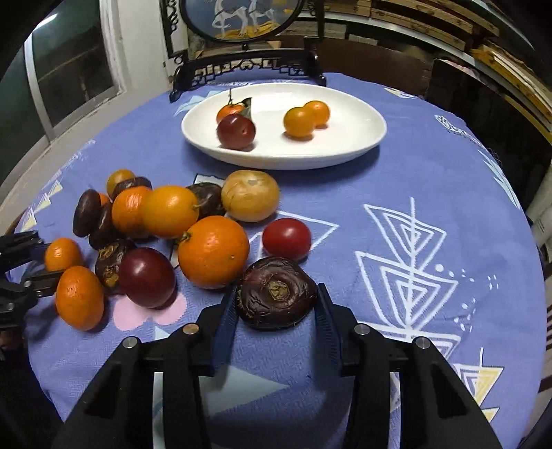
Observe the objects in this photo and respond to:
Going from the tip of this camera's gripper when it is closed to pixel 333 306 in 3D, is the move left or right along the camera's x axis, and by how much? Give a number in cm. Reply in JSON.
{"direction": "right", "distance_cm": 2.5}

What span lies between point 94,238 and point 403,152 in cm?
35.4

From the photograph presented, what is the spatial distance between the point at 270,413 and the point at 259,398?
0.43 inches

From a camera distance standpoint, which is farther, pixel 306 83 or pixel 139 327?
pixel 306 83

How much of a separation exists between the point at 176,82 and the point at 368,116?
0.476 m

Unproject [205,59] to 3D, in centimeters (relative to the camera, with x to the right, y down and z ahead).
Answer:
(-18.8, -45.8, 38.8)

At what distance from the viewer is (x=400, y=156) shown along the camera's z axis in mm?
225

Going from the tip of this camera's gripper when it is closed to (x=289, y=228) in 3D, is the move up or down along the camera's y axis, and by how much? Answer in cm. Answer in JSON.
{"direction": "up", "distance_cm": 4.1}

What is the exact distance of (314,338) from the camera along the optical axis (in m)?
0.111

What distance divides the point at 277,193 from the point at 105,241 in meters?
0.147

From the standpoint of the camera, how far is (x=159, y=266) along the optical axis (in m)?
0.113

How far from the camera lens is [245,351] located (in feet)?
0.352

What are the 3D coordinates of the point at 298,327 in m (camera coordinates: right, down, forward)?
(0.012, 0.054, 0.116)

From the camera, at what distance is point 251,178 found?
150 millimetres

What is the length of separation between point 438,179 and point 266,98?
0.291 m

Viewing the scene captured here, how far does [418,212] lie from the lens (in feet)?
0.554

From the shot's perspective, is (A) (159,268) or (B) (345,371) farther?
(A) (159,268)

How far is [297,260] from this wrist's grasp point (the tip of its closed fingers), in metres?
0.024

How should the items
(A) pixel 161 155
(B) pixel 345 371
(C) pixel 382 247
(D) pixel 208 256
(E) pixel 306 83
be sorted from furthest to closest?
1. (E) pixel 306 83
2. (A) pixel 161 155
3. (C) pixel 382 247
4. (D) pixel 208 256
5. (B) pixel 345 371

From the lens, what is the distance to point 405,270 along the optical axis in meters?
0.135

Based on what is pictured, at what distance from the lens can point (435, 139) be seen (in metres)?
0.264

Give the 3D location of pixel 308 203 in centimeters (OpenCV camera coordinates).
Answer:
(2.6, -2.7, 17.7)

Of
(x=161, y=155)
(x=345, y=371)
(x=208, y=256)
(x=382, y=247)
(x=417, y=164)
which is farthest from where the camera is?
(x=161, y=155)

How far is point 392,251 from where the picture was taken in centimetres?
14.6

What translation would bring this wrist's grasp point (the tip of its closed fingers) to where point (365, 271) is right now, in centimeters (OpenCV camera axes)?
(5.9, -1.1, 0.8)

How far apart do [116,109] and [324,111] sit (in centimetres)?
139.2

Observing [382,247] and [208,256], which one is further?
[382,247]
